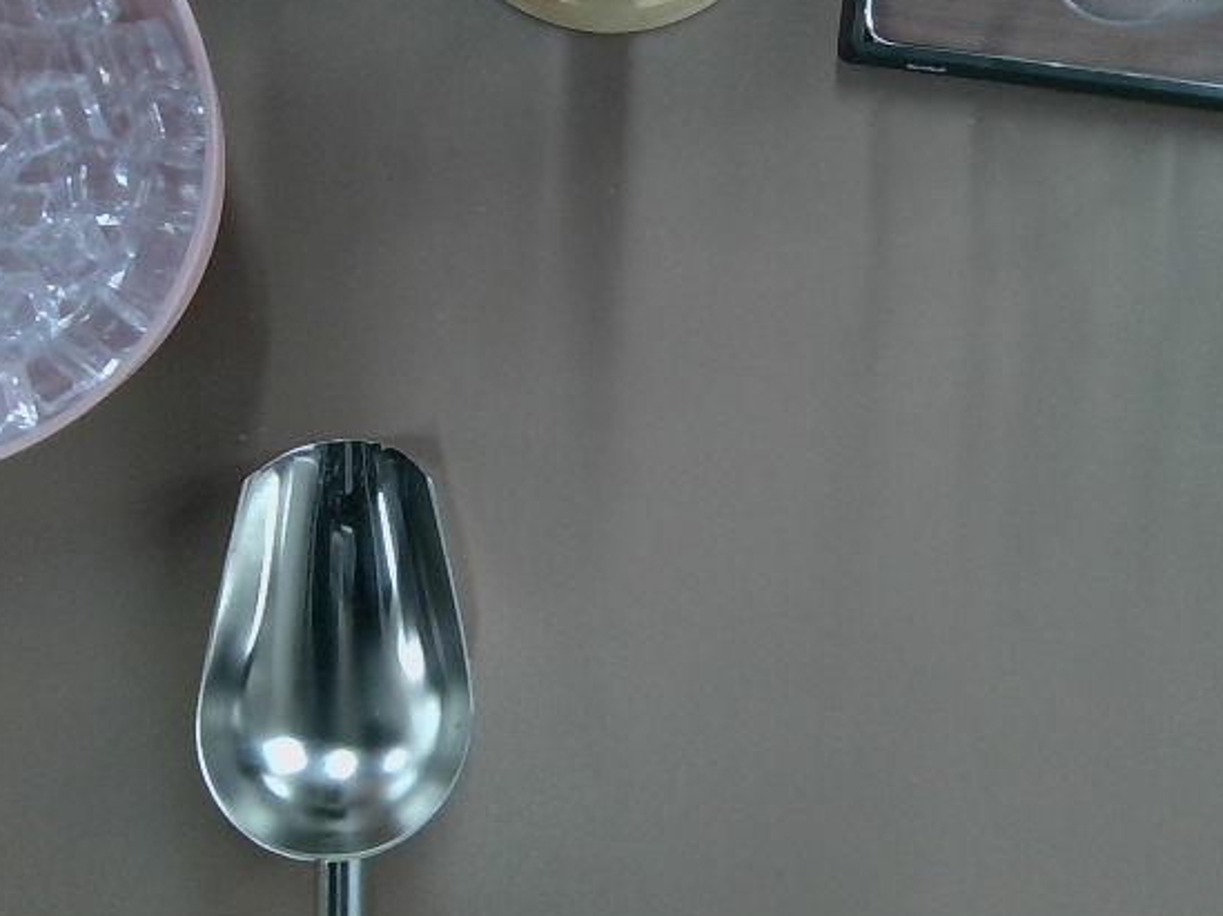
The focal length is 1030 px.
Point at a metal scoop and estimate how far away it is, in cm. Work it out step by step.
Pixel: (337, 700)
Opposite edges: (201, 694), (471, 694)
Span in the image = 471 − 201 = 270 px
Real span ≈ 9.5 cm
Distance = focal length × real span / span in the image = 1030 × 9.5 / 270 = 36.2 cm
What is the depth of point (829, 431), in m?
0.414
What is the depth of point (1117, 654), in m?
0.429
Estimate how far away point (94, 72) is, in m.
0.338
